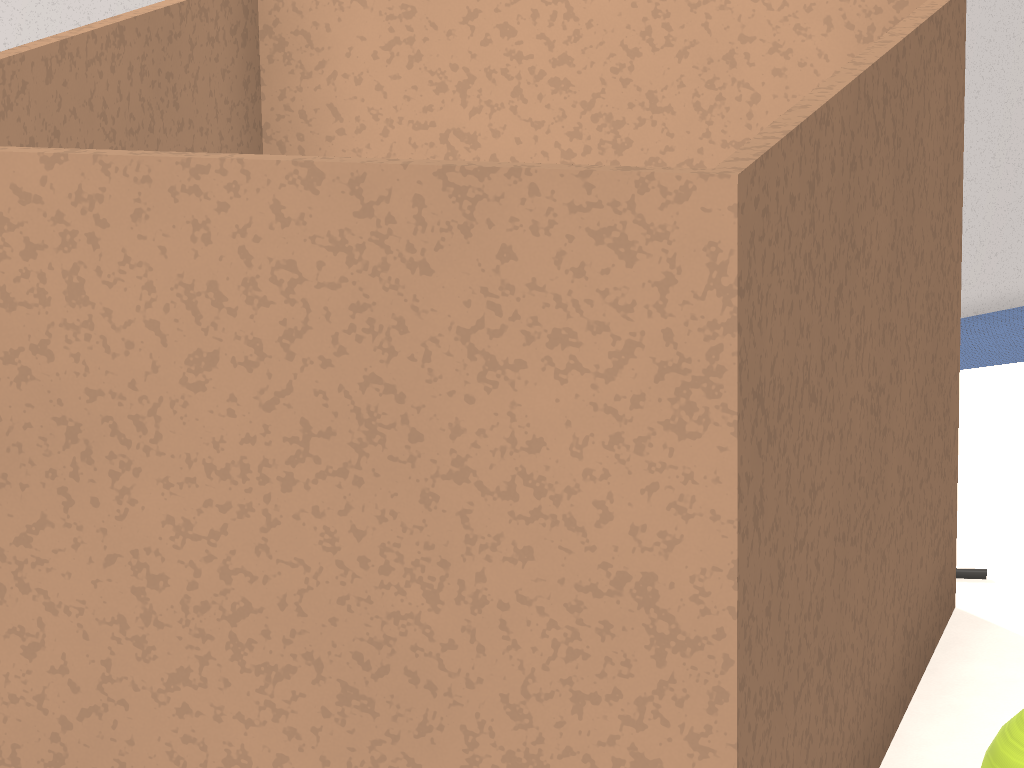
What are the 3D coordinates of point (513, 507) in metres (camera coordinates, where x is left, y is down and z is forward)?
(0.000, 0.029, 0.752)

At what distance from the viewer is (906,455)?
992mm

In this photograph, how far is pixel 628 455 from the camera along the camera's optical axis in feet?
2.430

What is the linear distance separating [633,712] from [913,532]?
28.0cm

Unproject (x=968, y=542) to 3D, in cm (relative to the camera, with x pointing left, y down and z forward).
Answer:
(-17.3, 6.0, 120.3)

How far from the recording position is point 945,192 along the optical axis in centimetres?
104.8

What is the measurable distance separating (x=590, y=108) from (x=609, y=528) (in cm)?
38.8

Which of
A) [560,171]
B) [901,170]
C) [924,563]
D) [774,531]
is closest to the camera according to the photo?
[560,171]

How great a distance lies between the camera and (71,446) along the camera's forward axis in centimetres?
78.0

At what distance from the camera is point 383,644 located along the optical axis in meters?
0.769

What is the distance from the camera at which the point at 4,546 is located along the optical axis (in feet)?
2.596

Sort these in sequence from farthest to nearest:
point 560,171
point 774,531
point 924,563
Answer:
1. point 924,563
2. point 774,531
3. point 560,171

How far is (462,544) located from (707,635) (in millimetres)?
63

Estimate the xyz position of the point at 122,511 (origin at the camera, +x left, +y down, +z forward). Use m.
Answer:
(0.096, 0.031, 0.780)

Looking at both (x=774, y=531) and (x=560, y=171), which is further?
(x=774, y=531)

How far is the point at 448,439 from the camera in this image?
29.61 inches

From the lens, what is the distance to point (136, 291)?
765mm

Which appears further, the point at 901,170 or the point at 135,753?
the point at 901,170

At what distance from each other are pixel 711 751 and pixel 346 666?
0.302 feet

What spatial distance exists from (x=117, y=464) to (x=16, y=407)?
0.096 ft

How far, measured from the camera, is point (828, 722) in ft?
2.869

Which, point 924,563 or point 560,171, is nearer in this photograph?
point 560,171

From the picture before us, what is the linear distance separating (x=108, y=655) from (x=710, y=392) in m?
0.171
